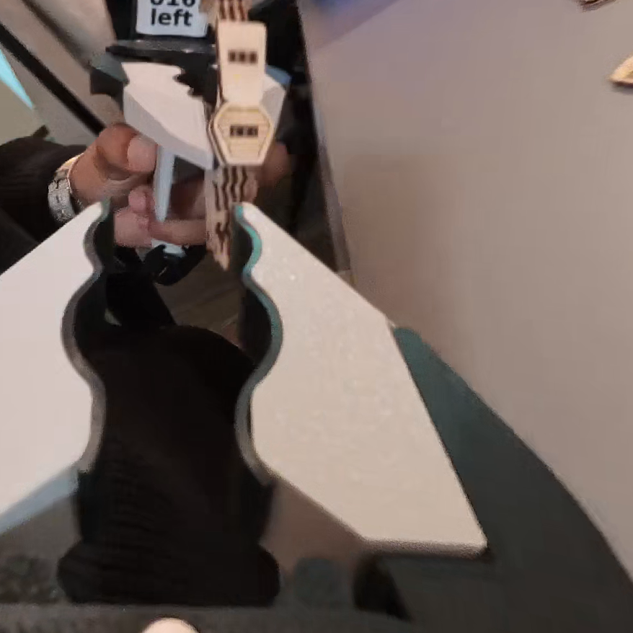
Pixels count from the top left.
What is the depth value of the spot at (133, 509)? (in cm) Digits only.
21.5
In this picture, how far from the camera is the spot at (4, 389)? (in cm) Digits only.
7.4
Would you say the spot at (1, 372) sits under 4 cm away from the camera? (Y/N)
N
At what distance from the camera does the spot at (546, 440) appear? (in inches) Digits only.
7.4
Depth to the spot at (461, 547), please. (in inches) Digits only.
2.8
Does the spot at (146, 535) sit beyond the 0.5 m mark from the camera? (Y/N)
N
